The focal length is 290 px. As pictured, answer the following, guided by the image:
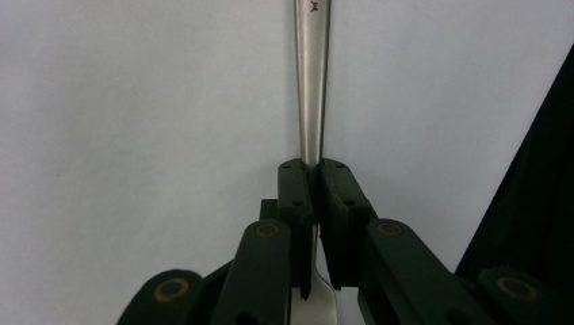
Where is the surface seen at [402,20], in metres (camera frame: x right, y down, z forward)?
(0.040, -0.049, 0.102)

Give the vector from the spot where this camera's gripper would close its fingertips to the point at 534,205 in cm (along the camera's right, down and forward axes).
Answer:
(8.7, 0.9, 0.1)

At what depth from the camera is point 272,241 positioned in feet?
0.210

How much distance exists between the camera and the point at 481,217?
0.114m

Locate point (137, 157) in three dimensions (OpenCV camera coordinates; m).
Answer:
(-0.053, -0.002, 0.105)

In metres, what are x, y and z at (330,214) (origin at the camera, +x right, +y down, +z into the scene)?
(0.011, 0.014, 0.077)

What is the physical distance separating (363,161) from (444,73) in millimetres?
43

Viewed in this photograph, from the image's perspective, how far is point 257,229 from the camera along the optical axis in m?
0.069

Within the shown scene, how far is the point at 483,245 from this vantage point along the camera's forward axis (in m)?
0.116

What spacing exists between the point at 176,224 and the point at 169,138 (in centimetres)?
3.1

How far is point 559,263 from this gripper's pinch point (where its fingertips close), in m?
0.106

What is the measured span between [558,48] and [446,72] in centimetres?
4.2

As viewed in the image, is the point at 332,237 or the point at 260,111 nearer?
the point at 332,237

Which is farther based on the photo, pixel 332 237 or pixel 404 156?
pixel 404 156

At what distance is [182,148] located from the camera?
10.5cm

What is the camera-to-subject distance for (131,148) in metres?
0.104

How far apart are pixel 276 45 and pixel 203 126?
3.8 centimetres

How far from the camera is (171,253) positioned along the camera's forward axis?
110 mm

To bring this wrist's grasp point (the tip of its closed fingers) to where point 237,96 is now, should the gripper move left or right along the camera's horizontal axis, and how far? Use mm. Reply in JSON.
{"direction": "left", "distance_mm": 27}

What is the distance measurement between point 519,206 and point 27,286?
19.0 centimetres

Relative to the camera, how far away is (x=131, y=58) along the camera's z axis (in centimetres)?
10.0

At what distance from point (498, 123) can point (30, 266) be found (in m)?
0.182

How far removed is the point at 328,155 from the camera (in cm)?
9.9

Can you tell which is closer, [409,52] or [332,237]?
[332,237]

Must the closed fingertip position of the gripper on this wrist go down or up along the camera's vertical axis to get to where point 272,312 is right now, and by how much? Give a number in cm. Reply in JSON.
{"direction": "down", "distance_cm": 1.6}
